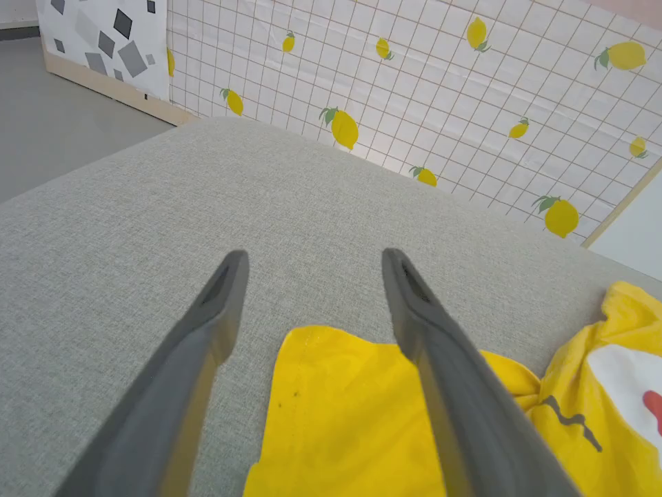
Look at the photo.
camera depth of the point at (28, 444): 13 cm
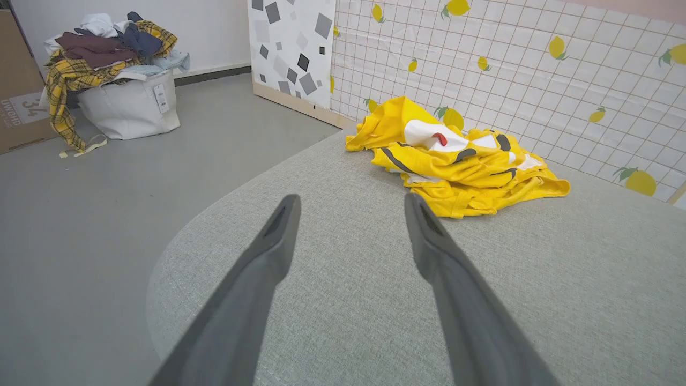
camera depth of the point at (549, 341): 19 cm
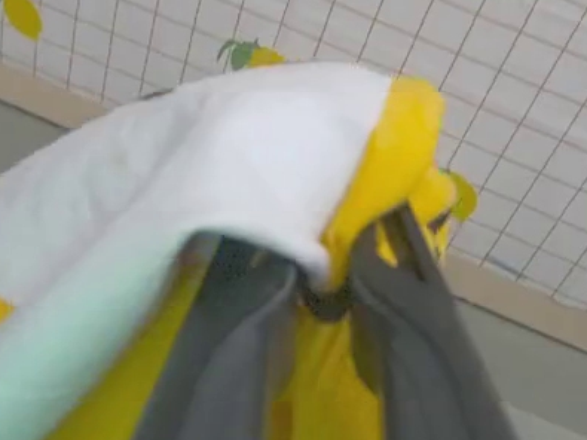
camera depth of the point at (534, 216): 89 cm
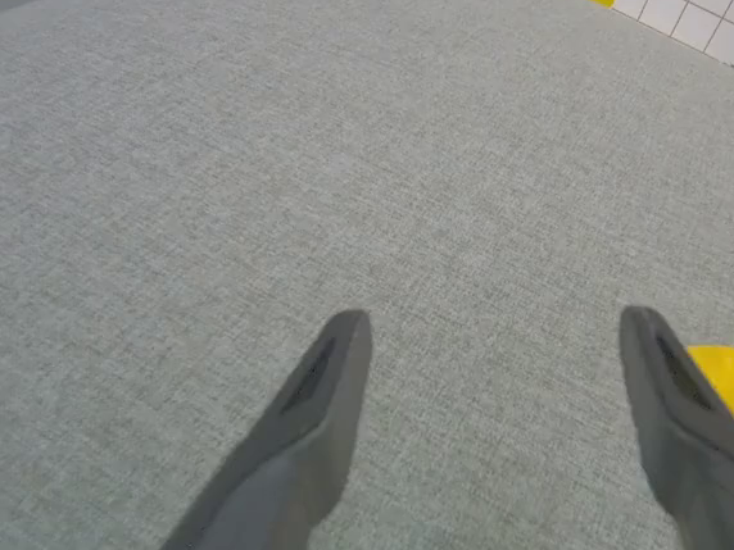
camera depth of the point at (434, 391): 16 cm
